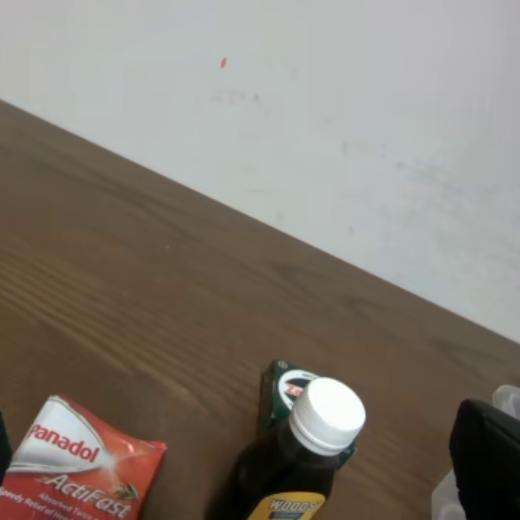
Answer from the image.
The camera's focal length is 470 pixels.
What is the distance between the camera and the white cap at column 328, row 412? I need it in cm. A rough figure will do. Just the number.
20
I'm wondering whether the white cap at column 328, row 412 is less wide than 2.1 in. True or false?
true
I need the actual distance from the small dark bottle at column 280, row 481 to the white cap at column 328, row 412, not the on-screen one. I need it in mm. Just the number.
42
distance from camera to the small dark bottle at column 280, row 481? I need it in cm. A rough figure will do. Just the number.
22
